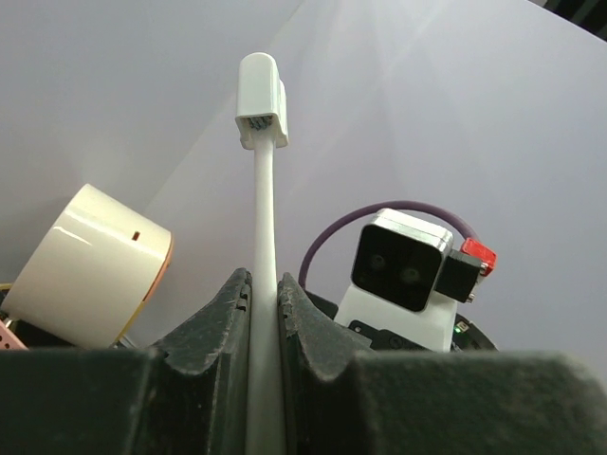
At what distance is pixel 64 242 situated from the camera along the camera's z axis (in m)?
0.552

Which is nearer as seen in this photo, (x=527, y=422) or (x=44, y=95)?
(x=527, y=422)

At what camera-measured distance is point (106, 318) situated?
592 mm

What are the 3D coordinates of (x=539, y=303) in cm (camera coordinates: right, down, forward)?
(37.2, 12.1, 67.6)

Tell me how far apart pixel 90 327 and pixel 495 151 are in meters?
0.713

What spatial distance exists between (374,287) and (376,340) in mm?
28

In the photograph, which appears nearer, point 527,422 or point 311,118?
point 527,422

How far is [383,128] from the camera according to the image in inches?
30.32

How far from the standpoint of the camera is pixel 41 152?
0.596 metres

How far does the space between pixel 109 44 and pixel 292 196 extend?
407mm

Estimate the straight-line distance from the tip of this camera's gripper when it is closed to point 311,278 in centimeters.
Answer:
66.5

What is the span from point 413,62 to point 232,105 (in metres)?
0.374

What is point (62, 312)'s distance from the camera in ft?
1.888

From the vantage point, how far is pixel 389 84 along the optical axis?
2.535 feet

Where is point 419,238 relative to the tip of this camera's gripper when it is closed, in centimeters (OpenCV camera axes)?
(7.0, -1.4, 5.5)

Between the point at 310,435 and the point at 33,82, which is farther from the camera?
the point at 33,82

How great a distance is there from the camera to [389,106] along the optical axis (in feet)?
2.525

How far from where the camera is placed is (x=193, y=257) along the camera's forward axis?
33.83 inches

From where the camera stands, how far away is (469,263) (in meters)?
0.202

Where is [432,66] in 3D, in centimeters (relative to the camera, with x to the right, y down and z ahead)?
(23.0, -28.8, 75.4)

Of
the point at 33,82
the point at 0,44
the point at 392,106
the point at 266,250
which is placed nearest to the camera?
the point at 266,250

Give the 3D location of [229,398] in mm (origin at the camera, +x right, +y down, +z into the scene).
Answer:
(-11, 25, 60)

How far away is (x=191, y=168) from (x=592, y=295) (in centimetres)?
75.9

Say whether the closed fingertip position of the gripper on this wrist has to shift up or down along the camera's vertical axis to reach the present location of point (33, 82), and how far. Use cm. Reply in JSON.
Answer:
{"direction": "up", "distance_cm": 21.5}

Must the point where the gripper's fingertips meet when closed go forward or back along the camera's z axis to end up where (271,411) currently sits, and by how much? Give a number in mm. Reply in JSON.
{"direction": "back", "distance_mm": 53}

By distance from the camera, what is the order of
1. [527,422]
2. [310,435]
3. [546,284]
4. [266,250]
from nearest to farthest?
1. [527,422]
2. [310,435]
3. [266,250]
4. [546,284]

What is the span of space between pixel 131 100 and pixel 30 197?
0.230m
